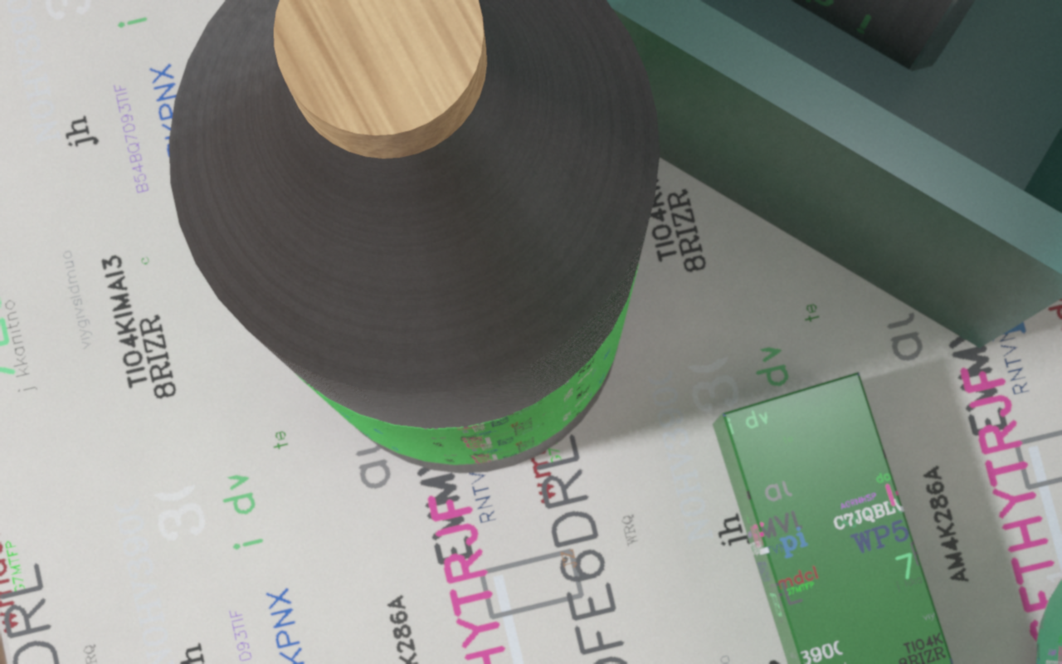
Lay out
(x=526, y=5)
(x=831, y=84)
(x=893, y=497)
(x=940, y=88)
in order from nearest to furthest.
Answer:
1. (x=526, y=5)
2. (x=831, y=84)
3. (x=893, y=497)
4. (x=940, y=88)

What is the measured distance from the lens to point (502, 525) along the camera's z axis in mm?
609

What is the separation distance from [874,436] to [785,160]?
8.2cm

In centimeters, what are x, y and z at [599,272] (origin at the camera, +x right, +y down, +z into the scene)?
(1.2, -1.0, 37.6)

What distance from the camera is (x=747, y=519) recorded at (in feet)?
1.947

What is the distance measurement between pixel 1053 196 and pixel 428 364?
0.223 meters

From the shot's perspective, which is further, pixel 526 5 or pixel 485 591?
pixel 485 591

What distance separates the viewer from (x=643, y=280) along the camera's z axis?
61.7 cm

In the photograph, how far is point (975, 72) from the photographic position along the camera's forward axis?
621 mm

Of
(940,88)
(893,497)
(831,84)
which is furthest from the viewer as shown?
(940,88)

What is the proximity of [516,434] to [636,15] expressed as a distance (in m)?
0.102

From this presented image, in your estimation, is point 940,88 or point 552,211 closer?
point 552,211

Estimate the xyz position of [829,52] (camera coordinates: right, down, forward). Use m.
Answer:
(0.086, -0.081, 0.622)

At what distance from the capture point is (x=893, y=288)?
0.605 meters

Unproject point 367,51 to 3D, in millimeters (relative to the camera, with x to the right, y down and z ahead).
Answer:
(-23, -40, 307)

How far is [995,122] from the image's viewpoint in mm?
619

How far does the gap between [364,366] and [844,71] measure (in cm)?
28.6

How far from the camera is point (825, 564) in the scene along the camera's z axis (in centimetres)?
57.0

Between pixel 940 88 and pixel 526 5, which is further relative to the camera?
pixel 940 88

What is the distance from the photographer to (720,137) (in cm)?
55.9

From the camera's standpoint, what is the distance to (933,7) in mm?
560

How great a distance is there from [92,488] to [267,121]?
29.2 centimetres

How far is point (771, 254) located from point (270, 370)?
0.483ft
